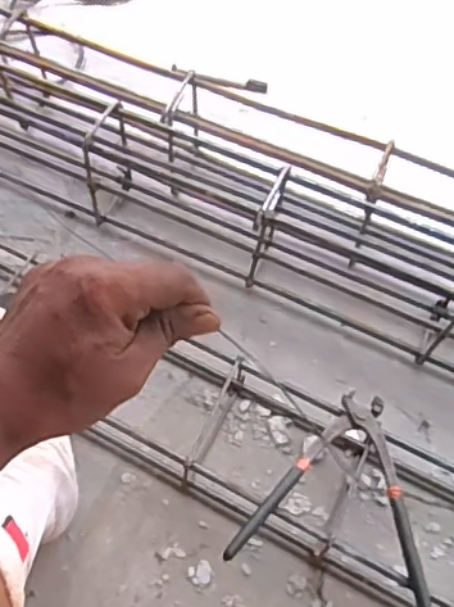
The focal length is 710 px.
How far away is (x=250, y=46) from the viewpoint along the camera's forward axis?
124.7cm

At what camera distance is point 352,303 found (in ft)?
3.035

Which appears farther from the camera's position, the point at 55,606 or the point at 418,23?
the point at 418,23

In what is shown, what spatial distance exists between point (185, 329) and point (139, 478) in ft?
1.596

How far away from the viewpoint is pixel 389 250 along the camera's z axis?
0.898 meters

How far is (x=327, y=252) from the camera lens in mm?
948

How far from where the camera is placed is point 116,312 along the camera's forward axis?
314mm

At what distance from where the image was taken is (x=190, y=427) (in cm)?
81.9

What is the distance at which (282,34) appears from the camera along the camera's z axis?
4.223 feet

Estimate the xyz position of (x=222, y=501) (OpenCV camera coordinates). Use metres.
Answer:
(-0.006, 0.218, 0.775)

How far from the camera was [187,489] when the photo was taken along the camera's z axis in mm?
781

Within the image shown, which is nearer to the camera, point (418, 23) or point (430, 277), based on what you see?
point (430, 277)

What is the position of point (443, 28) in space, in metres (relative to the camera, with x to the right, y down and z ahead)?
(0.363, -0.465, 1.295)

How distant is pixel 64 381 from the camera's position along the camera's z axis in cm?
30.7

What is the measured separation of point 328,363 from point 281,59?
596mm

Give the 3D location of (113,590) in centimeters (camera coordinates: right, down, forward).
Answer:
(-11.9, 30.0, 72.0)

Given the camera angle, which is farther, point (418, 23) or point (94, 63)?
point (418, 23)

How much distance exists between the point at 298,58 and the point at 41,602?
956 millimetres

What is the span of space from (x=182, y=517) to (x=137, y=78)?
0.711 metres

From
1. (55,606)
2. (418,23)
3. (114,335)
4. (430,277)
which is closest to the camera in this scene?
(114,335)

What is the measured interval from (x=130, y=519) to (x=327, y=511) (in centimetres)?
21.6

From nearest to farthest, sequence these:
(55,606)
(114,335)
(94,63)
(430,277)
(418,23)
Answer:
(114,335), (55,606), (430,277), (94,63), (418,23)

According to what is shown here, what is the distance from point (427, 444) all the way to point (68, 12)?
35.37 inches
